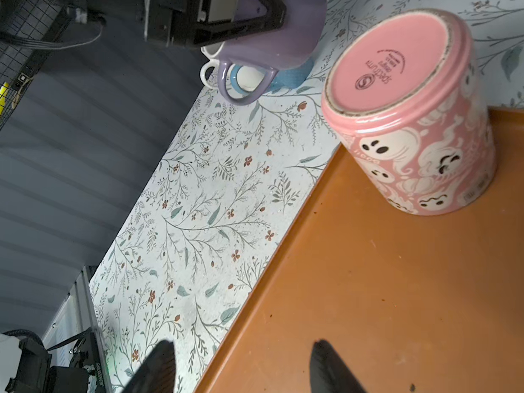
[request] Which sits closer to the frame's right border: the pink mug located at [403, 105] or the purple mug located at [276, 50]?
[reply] The pink mug.
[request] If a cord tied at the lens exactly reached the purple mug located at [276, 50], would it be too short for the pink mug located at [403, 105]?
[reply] No.
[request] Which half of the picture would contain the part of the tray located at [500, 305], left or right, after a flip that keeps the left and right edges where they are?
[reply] Right.
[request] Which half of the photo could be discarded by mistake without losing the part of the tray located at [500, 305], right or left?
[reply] Left.
